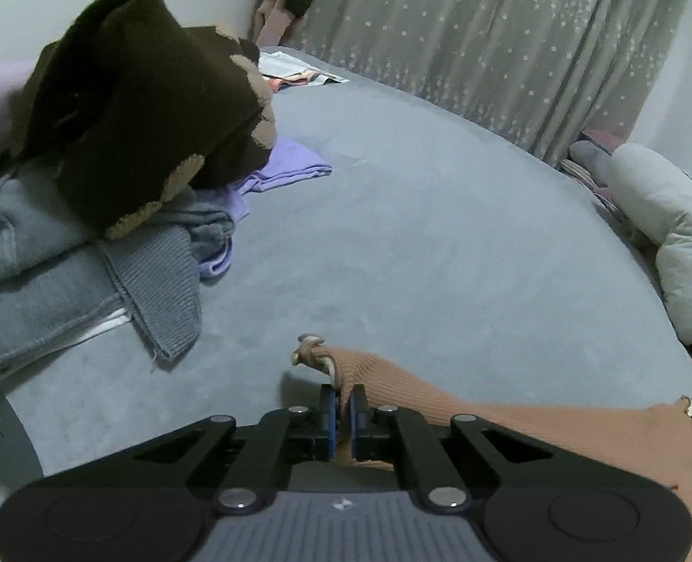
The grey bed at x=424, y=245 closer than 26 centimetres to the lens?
Nope
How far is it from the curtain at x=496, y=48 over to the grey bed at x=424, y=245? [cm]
213.1
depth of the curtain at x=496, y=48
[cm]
173.3
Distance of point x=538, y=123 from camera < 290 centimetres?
Yep
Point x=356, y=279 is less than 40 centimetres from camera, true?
Yep
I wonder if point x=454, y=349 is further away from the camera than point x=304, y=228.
Nope
